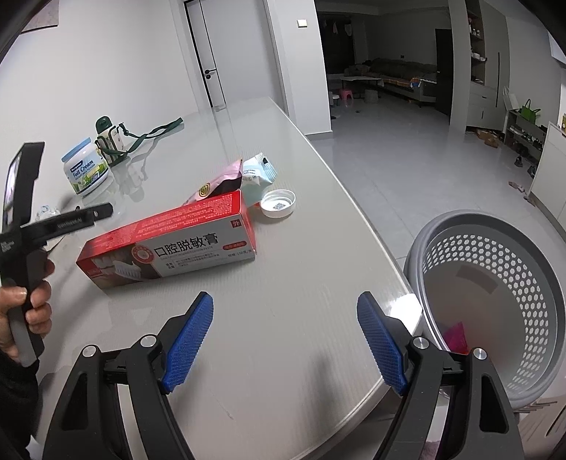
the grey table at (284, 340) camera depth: 14.7 centimetres
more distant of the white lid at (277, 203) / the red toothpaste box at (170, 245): the white lid
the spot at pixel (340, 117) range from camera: 286.0 centimetres
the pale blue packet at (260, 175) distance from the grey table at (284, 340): 15.6 centimetres
